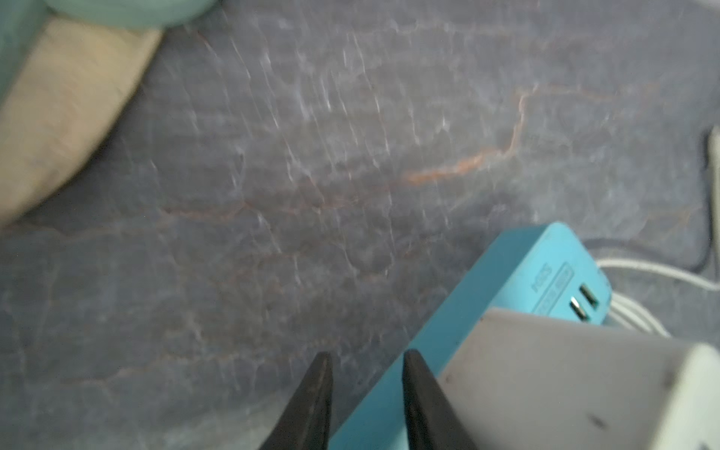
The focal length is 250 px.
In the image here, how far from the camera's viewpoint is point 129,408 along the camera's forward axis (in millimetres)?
94

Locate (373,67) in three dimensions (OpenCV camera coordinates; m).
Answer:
(0.006, -0.080, 0.140)

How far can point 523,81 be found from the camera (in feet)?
0.556

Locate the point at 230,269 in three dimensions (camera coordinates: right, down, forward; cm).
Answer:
(-5.7, 1.9, 10.9)

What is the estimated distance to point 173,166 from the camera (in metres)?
0.108

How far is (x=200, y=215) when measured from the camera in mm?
108

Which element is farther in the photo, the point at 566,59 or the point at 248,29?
the point at 566,59

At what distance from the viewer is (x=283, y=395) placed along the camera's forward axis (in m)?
0.108

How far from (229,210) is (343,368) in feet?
0.276

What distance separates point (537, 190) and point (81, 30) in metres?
0.233

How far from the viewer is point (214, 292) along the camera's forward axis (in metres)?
0.106

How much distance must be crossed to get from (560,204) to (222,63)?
208 mm

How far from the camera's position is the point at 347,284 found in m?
0.121

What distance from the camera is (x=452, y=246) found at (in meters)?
0.139

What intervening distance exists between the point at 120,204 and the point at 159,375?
0.213ft

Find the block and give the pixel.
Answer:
(565,374)

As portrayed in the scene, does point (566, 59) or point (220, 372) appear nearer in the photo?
point (220, 372)

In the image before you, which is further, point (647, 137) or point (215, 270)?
point (647, 137)
